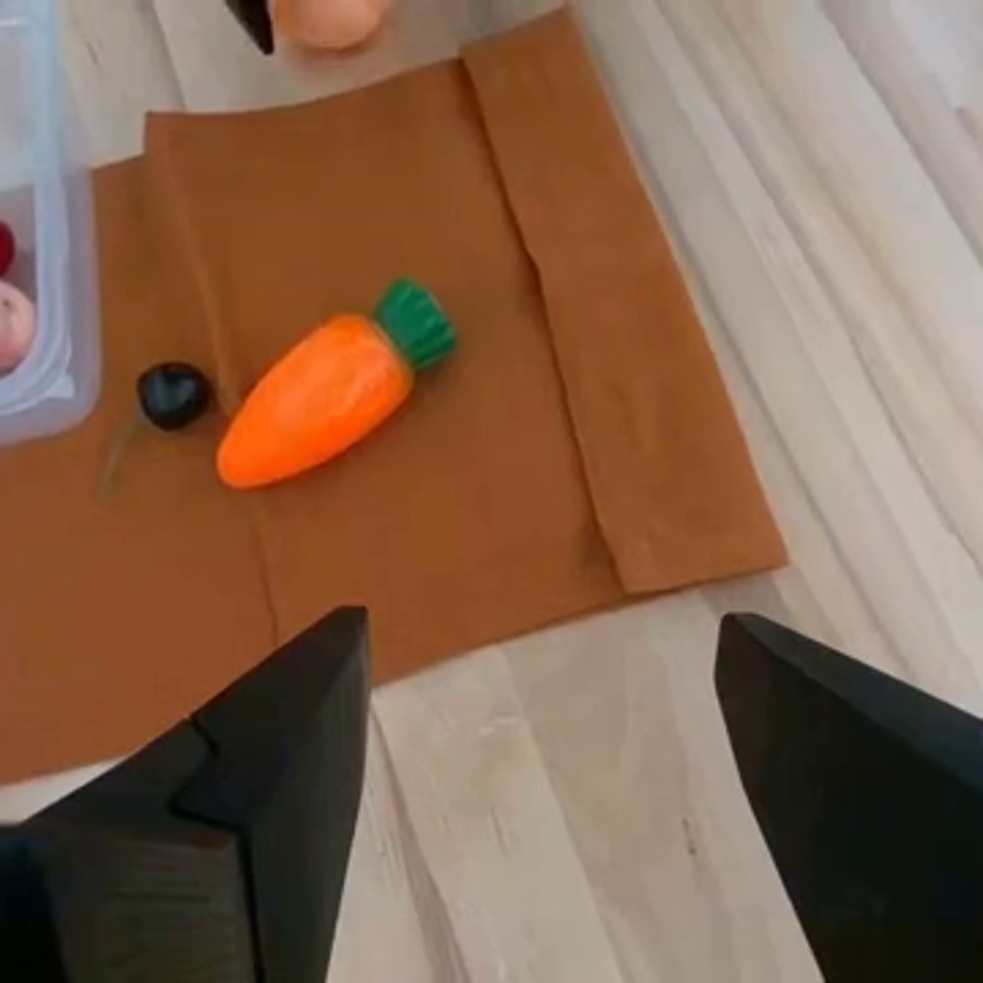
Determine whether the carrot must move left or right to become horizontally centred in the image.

right

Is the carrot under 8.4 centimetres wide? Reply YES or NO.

YES

